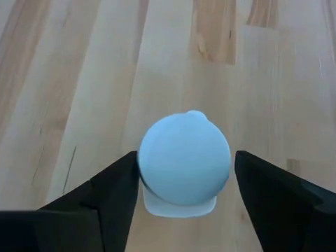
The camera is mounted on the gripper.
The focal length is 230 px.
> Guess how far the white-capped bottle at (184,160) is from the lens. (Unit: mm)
91
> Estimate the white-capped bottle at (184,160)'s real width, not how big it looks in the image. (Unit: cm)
3.8
